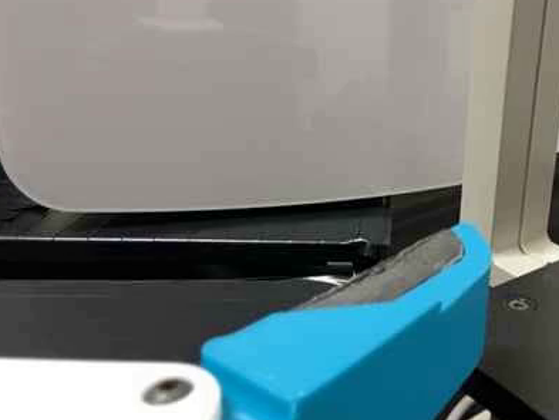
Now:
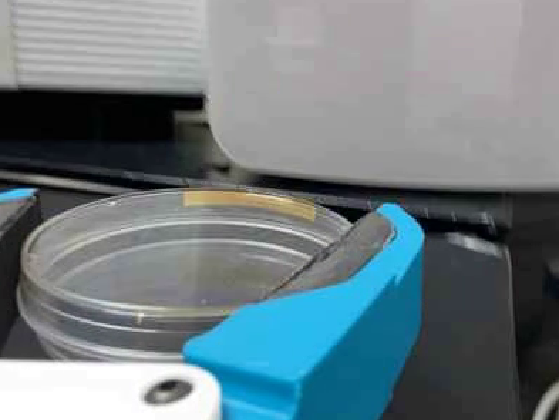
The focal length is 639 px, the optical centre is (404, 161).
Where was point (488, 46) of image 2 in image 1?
[345, 37]
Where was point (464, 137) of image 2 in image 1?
[330, 142]
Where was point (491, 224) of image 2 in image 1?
[366, 244]
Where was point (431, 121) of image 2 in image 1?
[289, 128]
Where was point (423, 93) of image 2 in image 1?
[275, 97]
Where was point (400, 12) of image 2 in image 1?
[234, 4]
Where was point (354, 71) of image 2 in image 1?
[188, 79]
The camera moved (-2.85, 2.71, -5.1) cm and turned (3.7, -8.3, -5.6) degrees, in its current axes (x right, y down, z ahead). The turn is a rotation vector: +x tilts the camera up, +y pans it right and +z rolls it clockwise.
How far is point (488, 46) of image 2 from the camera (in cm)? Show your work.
Match in image 1: (345, 37)
Lens distortion: small
With the camera's turn undone = (345, 37) rotated by (-3.7, 8.3, 5.6) degrees = (448, 79)
Disparity in x = 448 - 488 = -40 px
Pixels from centre = 448 - 404 = 44 px
Depth = (focal length × move right - pixels from centre × move ahead) / disparity = (639 × (-2.85) - 44 × (-5.1)) / (-40) = (-1821.15 - (-224.4)) / (-40) = -1596.75 / (-40) = 39.9 cm
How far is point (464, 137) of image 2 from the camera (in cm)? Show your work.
Match in image 1: (330, 142)
Lens distortion: small
With the camera's turn undone = (330, 142) rotated by (-3.7, 8.3, 5.6) degrees = (423, 181)
Disparity in y = 181 - 137 = 44 px
Pixels from centre = 181 - 161 = 20 px
Depth = (focal length × move down - pixels from centre × move ahead) / disparity = (639 × 2.71 - 20 × (-5.1)) / 44 = (1731.69 - (-102)) / 44 = 1833.69 / 44 = 41.7 cm
